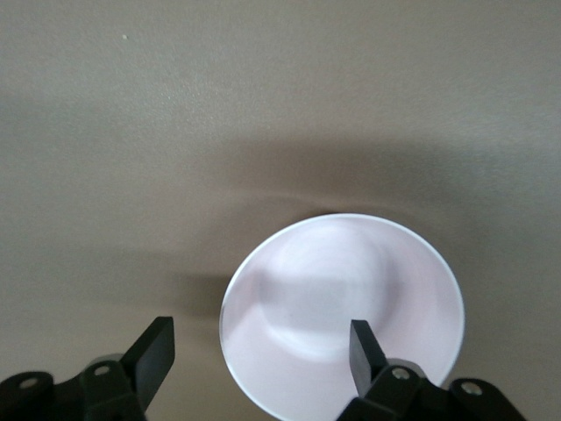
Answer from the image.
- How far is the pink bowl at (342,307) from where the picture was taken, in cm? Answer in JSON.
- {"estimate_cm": 20.3}
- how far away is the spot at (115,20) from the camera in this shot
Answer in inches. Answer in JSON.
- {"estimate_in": 6.7}
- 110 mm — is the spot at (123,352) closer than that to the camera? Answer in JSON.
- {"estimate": false}
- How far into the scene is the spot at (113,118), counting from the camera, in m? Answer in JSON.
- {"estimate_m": 0.182}
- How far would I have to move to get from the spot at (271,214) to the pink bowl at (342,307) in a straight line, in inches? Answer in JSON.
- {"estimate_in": 2.8}
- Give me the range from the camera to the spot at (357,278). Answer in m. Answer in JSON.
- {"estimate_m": 0.198}
